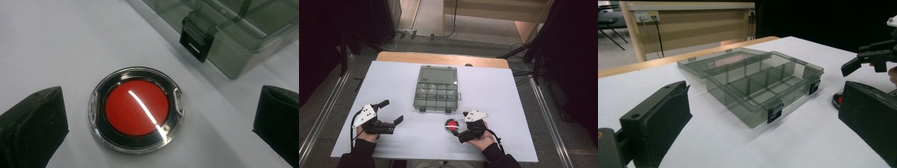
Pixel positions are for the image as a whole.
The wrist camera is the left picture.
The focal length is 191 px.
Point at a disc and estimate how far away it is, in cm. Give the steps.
Pixel: (136, 109)
Edge pixels: (88, 110), (183, 110)
Size in the image = 183 - 88 = 95 px
Physical size ≈ 6.2 cm
Distance from the camera = focal length × physical size / size in the image = 191 × 6.2 / 95 = 12.5 cm
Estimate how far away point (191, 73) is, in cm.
14.4
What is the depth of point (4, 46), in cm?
16.2
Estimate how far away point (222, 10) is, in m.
0.183
